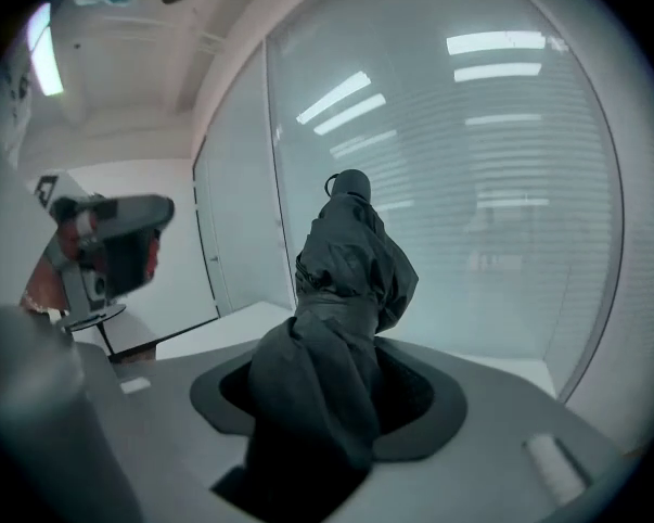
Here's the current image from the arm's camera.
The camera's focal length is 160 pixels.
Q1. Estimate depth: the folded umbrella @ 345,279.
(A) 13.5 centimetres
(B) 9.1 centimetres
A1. B

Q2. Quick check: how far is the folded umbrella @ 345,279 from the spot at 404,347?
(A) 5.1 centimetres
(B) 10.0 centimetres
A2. A

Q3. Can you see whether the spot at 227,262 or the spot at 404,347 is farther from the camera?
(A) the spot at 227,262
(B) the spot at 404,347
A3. A

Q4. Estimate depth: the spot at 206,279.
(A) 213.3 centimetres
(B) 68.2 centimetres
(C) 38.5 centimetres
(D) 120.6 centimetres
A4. A

